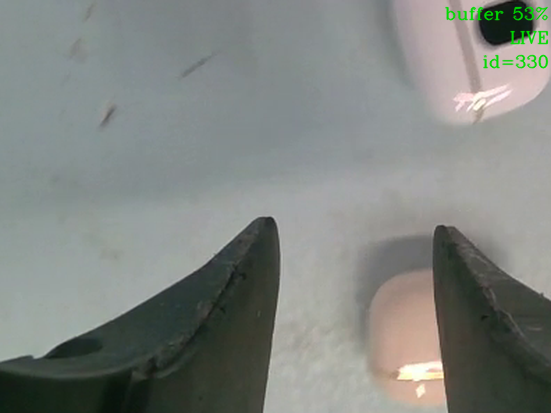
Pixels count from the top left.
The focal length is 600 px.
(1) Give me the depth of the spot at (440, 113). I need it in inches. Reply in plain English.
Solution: Roughly 6.9 in from the viewpoint.
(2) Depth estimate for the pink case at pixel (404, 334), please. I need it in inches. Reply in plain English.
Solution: 7.2 in, roughly.
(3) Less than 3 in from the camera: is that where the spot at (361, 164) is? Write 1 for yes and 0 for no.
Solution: 0
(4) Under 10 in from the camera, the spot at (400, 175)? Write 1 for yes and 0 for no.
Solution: 1
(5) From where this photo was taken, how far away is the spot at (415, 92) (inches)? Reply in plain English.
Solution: The spot at (415, 92) sits about 7.4 in away.
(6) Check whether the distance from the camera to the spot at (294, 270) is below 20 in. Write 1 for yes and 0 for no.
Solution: 1
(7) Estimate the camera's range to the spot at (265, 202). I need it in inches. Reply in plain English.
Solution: Roughly 7.7 in from the viewpoint.
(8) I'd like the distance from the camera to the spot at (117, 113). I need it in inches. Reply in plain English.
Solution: About 7.4 in from the camera.
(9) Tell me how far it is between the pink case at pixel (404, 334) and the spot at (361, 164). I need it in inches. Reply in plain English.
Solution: Roughly 2.2 in in a straight line.
